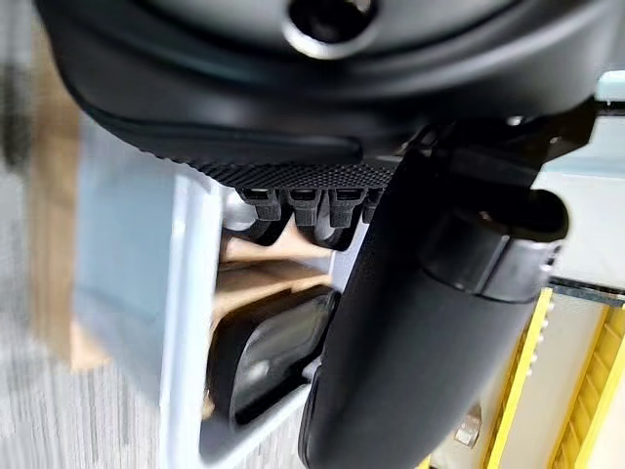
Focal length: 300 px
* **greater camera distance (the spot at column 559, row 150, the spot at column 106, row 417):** the spot at column 106, row 417
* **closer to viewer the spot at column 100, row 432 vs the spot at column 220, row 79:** the spot at column 220, row 79
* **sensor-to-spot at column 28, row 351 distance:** 535 mm
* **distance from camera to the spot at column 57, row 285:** 511 mm
